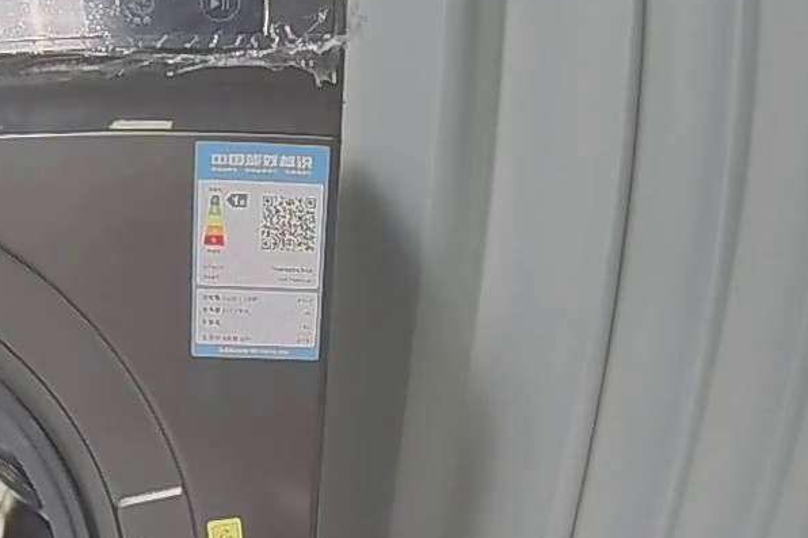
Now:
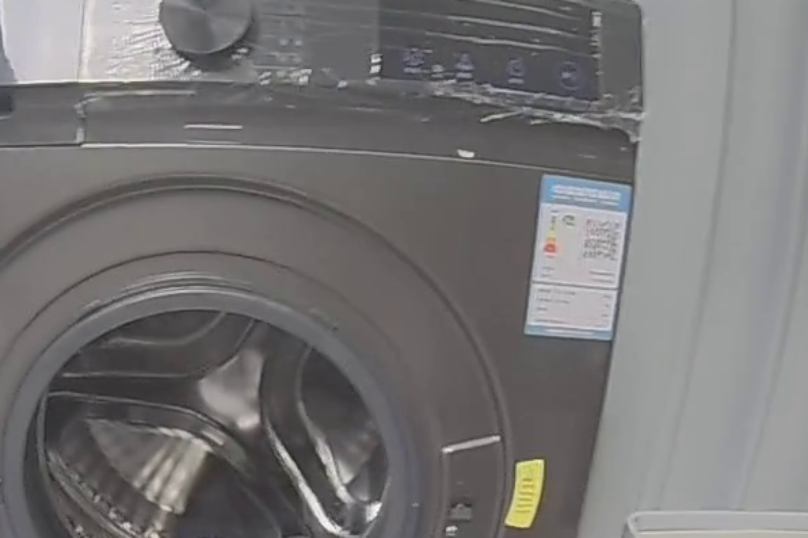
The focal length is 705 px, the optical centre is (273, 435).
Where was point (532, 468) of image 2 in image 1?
[227, 528]
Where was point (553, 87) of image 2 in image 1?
[196, 22]
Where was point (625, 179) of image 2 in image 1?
[321, 138]
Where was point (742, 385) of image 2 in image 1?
[660, 396]
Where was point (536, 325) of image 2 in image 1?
[205, 344]
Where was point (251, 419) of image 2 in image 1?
hidden
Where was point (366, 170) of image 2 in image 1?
out of view
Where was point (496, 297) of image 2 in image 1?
[151, 310]
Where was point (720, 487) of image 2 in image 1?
[637, 512]
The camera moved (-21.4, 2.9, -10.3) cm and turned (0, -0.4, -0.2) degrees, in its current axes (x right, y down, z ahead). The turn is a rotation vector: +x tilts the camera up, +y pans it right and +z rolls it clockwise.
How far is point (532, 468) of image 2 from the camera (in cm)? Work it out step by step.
In image 1: (227, 528)
Lens distortion: too large to triangulate
Depth ~ 50.6 cm
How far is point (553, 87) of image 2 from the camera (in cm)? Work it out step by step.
In image 1: (196, 22)
Lens distortion: too large to triangulate
Depth ~ 41.0 cm
